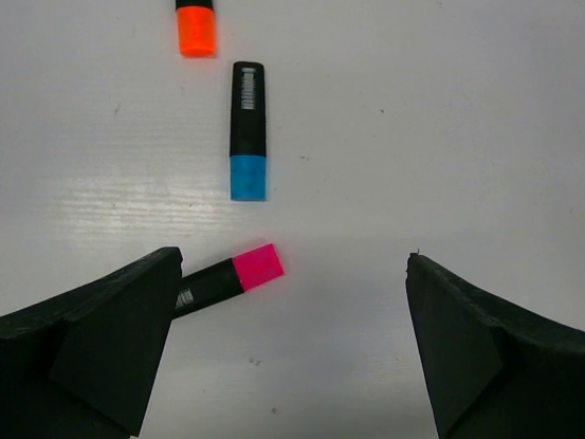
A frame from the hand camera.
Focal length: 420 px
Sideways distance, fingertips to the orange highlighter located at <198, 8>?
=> Roughly 7.6 cm left.
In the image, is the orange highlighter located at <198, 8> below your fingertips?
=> No.
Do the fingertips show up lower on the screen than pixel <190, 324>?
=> No.
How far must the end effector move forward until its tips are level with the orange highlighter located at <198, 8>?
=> Roughly 22.5 cm ahead of the tips.
